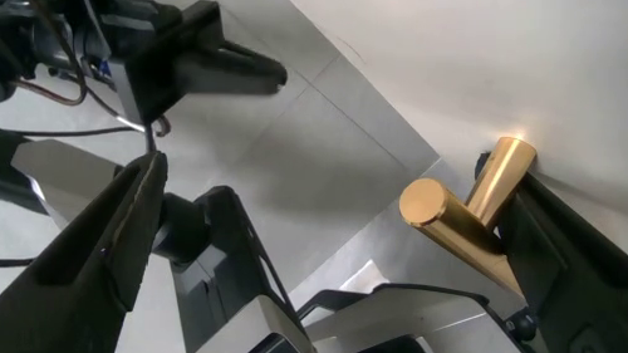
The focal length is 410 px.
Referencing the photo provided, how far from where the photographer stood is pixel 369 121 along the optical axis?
73.1cm

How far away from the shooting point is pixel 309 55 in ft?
1.995

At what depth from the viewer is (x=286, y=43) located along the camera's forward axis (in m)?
0.586

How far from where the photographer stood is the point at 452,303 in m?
0.678

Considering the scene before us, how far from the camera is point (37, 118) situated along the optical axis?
0.570m

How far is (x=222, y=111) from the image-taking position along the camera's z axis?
2.115 ft

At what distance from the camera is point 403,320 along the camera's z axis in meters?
0.727

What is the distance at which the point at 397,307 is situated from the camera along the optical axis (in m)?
0.742

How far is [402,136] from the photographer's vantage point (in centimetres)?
78.0
